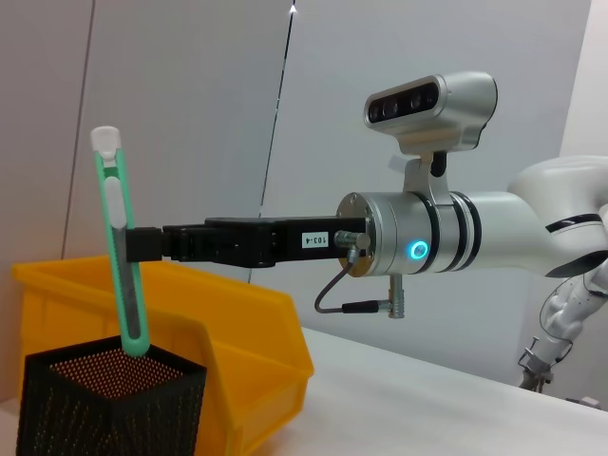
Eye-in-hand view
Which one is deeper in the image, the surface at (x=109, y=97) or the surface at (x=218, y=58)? The surface at (x=218, y=58)
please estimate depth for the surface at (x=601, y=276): 178.7 centimetres
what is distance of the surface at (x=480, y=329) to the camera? 81.8 centimetres
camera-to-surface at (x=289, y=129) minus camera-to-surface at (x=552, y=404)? 18.0 centimetres
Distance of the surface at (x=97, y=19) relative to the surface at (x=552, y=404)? 66.2 centimetres
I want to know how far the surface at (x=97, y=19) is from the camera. 51.0 centimetres
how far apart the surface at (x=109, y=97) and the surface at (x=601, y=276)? 168.6 centimetres
